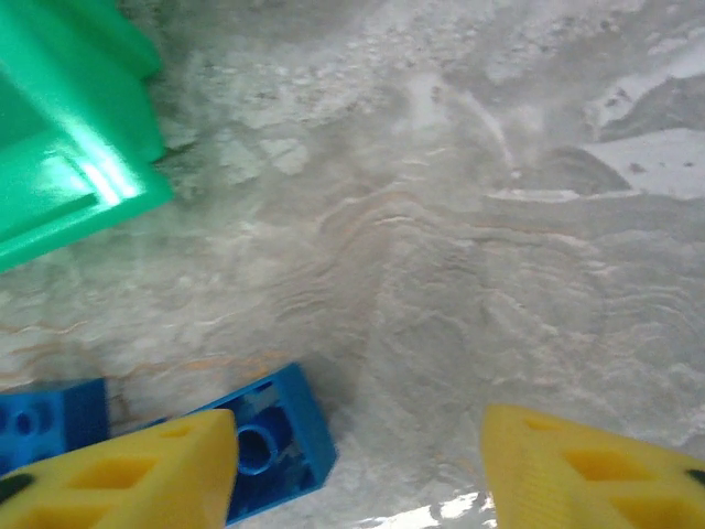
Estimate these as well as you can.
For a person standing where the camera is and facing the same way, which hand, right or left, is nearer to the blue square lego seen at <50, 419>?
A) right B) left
B

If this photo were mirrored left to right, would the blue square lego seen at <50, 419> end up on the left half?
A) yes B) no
B

